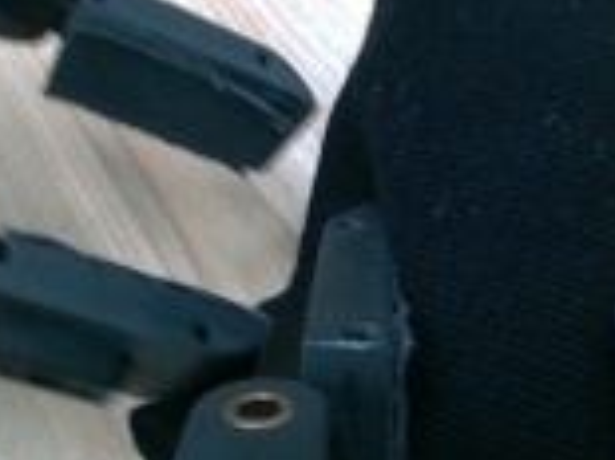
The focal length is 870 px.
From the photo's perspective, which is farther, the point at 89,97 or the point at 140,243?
the point at 140,243

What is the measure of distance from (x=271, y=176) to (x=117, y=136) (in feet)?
0.138

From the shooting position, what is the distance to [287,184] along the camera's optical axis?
6.98 inches

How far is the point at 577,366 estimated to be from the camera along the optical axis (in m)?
0.078

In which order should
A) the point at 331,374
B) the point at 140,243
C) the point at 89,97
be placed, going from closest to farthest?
the point at 331,374 < the point at 89,97 < the point at 140,243

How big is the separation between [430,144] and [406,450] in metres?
0.029

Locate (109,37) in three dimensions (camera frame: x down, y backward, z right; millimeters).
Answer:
(-29, -133, -29)

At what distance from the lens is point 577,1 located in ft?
0.260

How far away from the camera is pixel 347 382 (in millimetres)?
75

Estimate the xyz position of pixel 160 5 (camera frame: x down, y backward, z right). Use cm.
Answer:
(-3.6, -14.0, -2.3)

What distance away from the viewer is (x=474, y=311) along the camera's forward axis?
0.263ft

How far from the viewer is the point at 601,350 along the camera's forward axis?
0.079 meters

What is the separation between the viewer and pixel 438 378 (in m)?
0.081

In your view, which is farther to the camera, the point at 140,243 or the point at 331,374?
the point at 140,243

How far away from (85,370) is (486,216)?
6.7 centimetres

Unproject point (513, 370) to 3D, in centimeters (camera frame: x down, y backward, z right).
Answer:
(1.3, -7.8, 1.9)

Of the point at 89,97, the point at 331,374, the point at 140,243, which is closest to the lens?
the point at 331,374

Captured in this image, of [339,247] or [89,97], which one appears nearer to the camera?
[339,247]

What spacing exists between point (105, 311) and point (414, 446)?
0.143 feet

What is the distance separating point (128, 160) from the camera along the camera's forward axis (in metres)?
0.196

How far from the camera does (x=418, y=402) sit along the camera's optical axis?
8.1 centimetres

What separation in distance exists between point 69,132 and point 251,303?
0.069 metres
